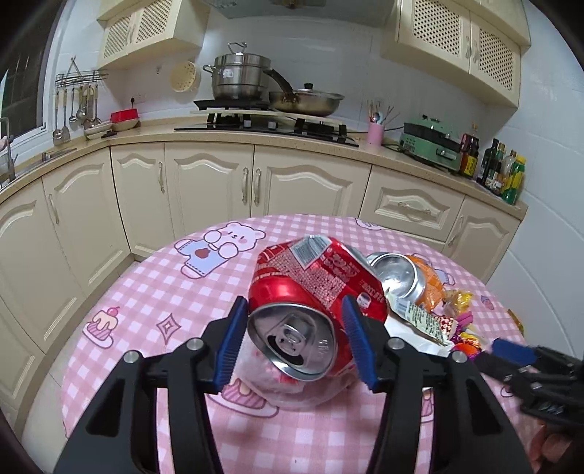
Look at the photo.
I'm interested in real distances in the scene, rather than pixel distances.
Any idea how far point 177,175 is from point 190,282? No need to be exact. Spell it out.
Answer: seven hundred sixty-three millimetres
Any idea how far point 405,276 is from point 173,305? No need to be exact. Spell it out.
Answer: two hundred twenty-one millimetres
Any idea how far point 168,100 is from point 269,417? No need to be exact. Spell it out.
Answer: one thousand seven hundred two millimetres
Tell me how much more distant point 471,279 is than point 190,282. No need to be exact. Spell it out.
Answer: sixty-five millimetres
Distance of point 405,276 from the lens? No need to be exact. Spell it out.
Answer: one hundred seventy-three millimetres
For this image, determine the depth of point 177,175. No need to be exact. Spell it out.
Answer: eight hundred twelve millimetres
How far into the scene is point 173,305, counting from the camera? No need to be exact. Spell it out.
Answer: one hundred ninety-eight millimetres
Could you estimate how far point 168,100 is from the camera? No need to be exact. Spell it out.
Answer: one thousand one hundred fourteen millimetres
